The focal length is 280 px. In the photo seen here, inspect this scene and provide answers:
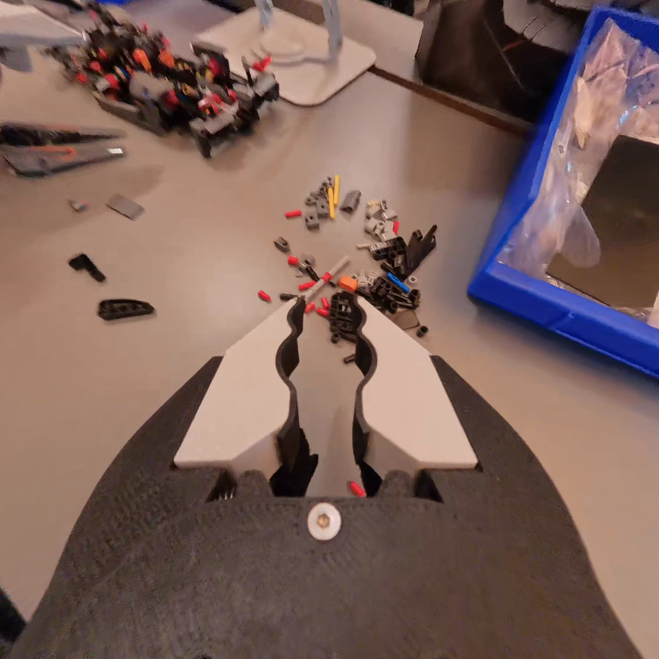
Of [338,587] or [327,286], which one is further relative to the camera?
[327,286]

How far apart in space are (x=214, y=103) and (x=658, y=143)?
0.43 meters

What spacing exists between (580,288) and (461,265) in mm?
87

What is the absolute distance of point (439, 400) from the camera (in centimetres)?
7.8

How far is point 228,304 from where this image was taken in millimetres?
235

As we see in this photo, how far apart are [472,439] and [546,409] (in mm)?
194

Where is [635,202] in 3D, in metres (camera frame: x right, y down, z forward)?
(0.262, -0.108, 0.241)

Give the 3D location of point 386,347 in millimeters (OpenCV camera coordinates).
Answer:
(20, 6, 98)

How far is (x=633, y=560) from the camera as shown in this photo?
0.18m

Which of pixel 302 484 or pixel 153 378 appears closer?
pixel 302 484

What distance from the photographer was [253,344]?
98 mm

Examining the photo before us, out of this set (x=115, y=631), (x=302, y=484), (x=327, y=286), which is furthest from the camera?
(x=327, y=286)

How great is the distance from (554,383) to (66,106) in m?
0.58

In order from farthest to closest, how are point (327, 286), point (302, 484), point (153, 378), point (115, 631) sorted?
point (327, 286) → point (153, 378) → point (302, 484) → point (115, 631)

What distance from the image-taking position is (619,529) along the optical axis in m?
0.18

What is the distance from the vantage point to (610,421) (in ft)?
0.69

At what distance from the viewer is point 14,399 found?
198 mm

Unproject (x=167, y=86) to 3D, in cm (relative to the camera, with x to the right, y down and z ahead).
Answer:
(-15.9, -23.9, 27.4)

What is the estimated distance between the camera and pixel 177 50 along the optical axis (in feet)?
1.26

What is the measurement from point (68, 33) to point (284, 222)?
0.687 ft

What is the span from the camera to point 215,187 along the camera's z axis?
0.944 feet

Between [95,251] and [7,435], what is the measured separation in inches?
6.04

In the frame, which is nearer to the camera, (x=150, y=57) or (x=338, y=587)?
(x=338, y=587)
